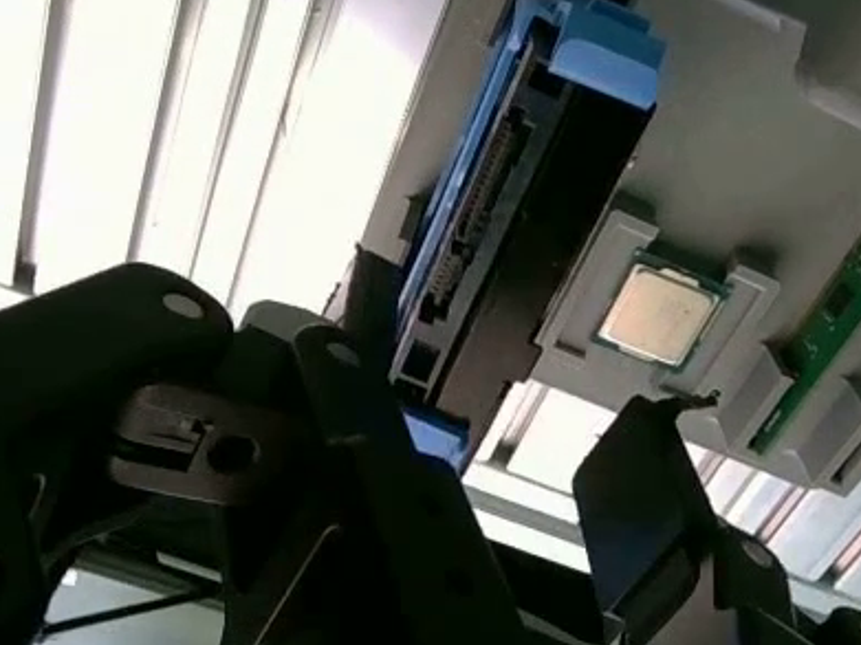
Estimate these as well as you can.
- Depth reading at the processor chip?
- about 29.9 centimetres
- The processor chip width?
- about 3.2 centimetres
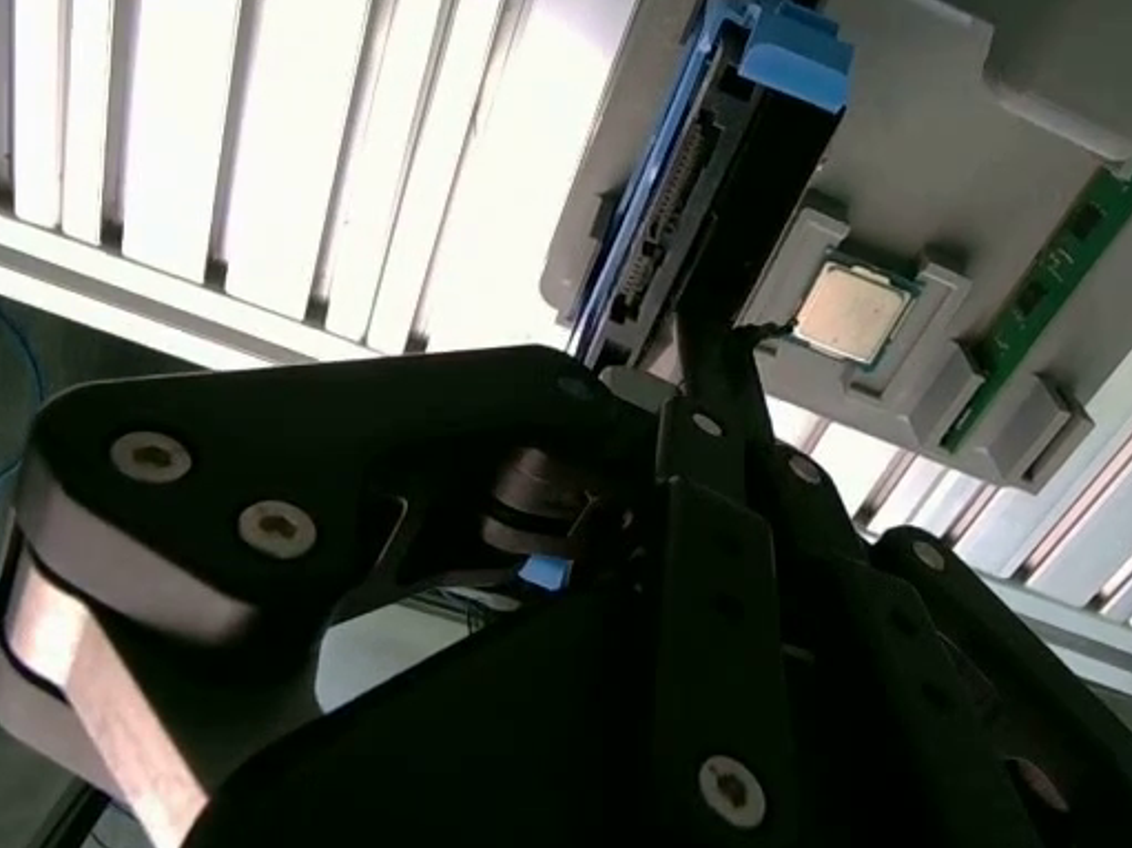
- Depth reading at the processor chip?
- about 30.1 centimetres
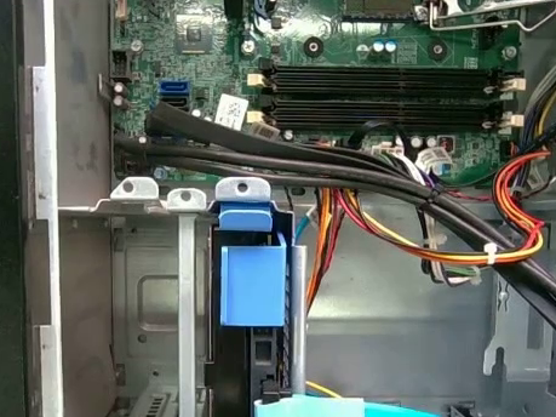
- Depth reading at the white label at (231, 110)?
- about 22.0 centimetres
